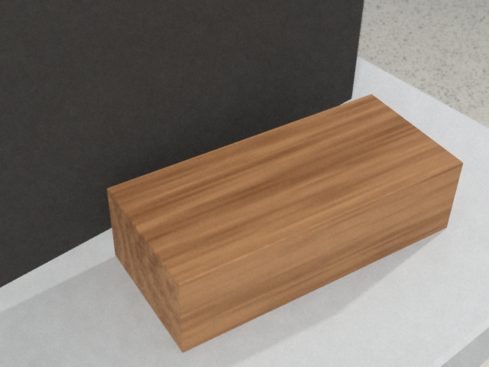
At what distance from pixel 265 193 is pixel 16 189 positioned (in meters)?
0.087

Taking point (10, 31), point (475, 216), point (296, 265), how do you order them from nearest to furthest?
point (10, 31)
point (296, 265)
point (475, 216)

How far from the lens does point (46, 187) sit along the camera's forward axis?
277 mm

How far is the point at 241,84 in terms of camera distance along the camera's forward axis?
0.324 meters

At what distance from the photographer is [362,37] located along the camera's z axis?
2075 millimetres

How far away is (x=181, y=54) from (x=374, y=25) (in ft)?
6.282

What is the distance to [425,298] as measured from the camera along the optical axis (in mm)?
286

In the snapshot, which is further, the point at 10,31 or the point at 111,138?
the point at 111,138

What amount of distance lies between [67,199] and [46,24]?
2.82 inches

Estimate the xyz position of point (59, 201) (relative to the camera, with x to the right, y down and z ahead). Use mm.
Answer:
(-69, 7, 285)

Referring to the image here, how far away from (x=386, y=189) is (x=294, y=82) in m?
0.089

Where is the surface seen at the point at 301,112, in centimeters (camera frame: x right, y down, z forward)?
(2.7, -3.4, 36.4)

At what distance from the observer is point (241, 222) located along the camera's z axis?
0.868 ft

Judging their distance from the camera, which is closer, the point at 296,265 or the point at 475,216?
the point at 296,265

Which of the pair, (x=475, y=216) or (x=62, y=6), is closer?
(x=62, y=6)

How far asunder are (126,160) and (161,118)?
0.021 metres

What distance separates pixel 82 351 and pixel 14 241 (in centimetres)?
4.8

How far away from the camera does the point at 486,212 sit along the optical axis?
324 mm

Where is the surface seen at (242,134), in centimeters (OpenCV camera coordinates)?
(-0.1, -2.2, 34.1)

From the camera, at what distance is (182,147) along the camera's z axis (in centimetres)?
31.8

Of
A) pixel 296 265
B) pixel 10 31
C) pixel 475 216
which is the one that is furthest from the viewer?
pixel 475 216

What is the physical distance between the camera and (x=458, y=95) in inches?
73.26

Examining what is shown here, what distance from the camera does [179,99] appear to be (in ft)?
0.991
